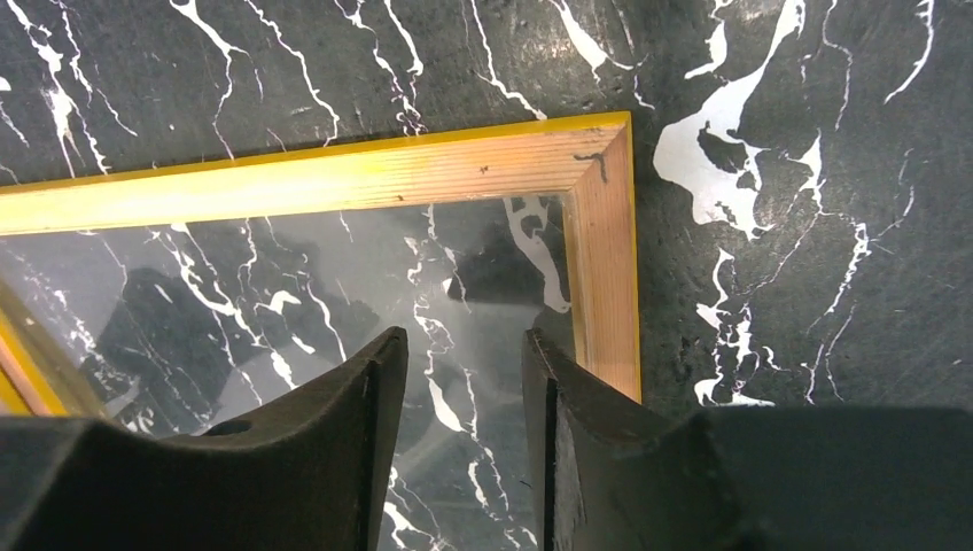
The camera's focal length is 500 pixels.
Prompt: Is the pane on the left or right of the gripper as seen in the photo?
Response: Left.

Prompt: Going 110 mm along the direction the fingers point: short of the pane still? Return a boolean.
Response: False

